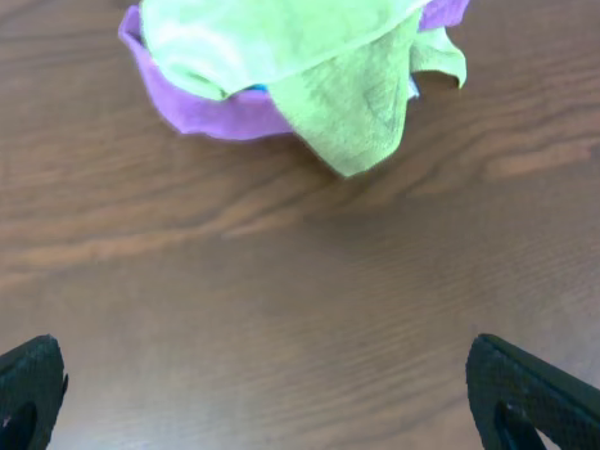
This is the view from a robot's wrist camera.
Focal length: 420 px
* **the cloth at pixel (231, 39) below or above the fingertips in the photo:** above
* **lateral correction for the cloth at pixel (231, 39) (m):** left by 0.020
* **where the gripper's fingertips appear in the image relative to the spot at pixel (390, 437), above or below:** above
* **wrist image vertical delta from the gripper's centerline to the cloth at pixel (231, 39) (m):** up by 0.063
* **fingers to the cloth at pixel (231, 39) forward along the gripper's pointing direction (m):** 0.235
